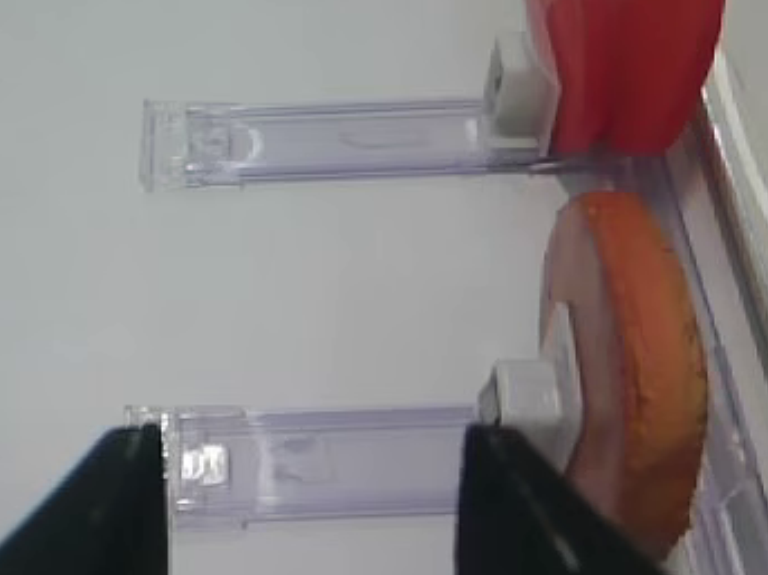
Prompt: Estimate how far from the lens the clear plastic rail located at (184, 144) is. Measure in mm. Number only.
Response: 406

